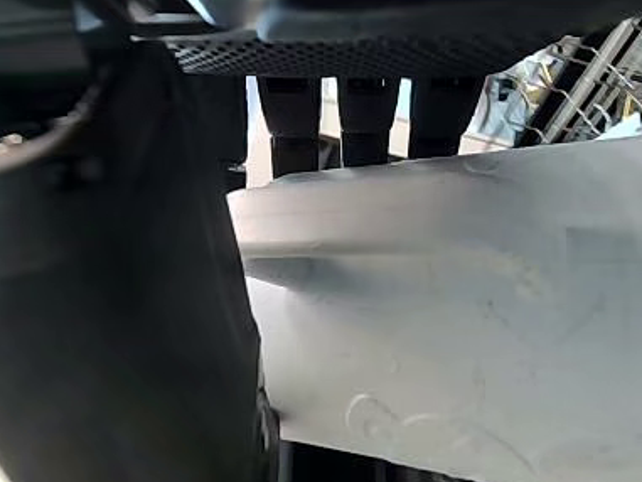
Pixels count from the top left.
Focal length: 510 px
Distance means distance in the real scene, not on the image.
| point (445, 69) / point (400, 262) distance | 1.4 inches |
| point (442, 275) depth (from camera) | 3.6 inches |
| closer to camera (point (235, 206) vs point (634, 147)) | Point (634, 147) |
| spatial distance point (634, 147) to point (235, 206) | 3.0 inches |
